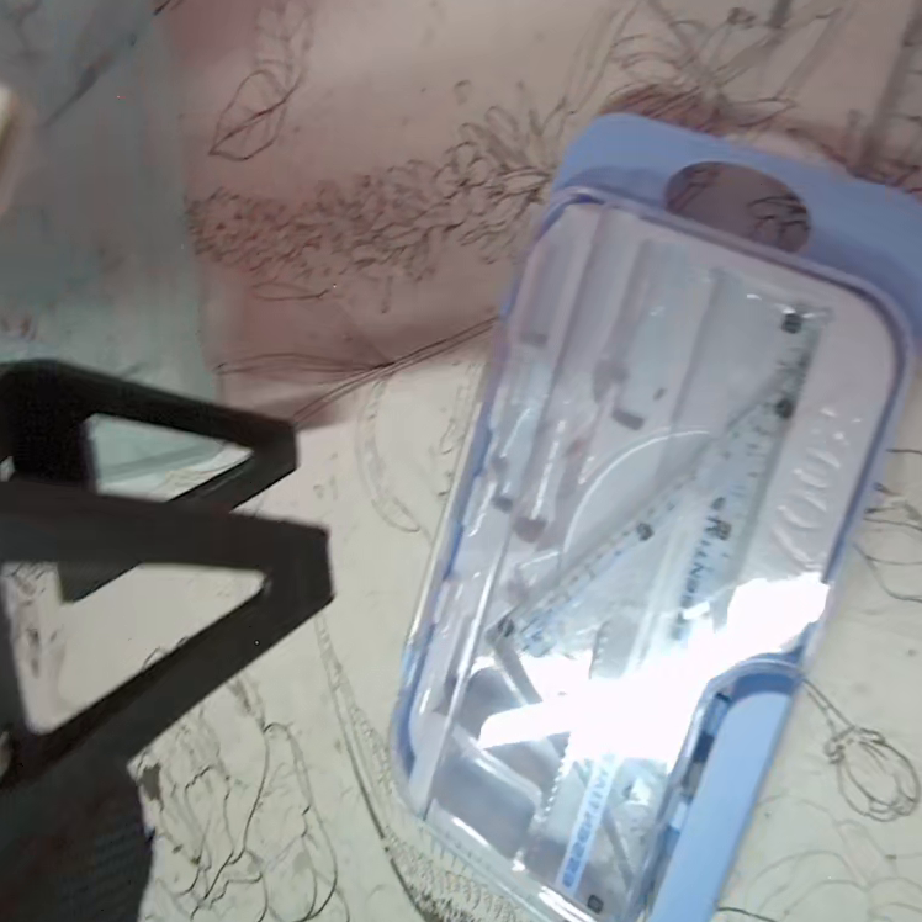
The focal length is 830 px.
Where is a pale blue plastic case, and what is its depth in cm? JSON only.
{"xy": [697, 365], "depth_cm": 21.4}
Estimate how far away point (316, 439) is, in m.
0.291
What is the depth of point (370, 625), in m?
0.283
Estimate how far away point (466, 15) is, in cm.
25.8
